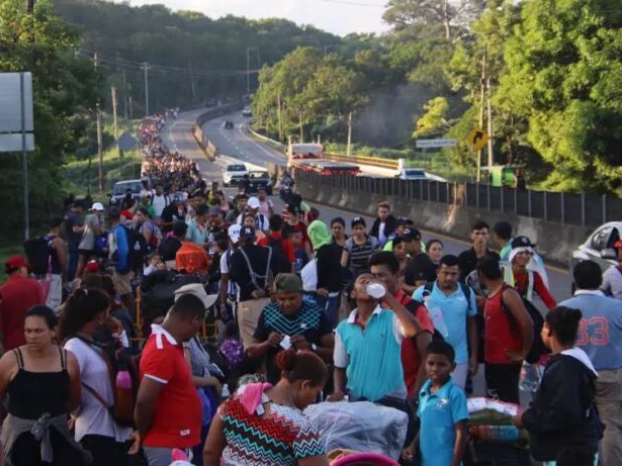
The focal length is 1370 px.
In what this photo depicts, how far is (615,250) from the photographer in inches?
668

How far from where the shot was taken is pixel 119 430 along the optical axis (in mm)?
7837

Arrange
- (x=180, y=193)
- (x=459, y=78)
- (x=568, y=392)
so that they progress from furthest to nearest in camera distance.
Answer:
(x=459, y=78) → (x=180, y=193) → (x=568, y=392)

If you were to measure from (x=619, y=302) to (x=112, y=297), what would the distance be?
3837 millimetres

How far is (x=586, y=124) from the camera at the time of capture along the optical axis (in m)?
41.2

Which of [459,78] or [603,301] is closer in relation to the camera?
[603,301]

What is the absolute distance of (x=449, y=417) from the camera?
800cm

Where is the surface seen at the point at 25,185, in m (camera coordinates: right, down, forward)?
(-3.78, -0.63, 18.17)

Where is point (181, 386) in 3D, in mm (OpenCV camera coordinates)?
(-721, 856, 7649)

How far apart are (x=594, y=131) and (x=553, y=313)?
34.6 m

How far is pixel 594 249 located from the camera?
19.6 metres

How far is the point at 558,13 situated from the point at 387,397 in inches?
1438

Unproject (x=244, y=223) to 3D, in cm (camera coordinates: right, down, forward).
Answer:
(-86, -12, 1773)

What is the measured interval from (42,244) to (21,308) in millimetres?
4740

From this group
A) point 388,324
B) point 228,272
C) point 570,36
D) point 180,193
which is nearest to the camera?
point 388,324

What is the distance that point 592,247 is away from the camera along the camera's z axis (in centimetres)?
1973

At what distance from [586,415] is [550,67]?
3707cm

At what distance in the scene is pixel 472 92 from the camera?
73.3m

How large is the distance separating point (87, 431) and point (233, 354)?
7.47 feet

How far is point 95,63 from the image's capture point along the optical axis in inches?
1848

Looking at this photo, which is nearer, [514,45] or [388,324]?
[388,324]

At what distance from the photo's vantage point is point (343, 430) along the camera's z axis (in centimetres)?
750
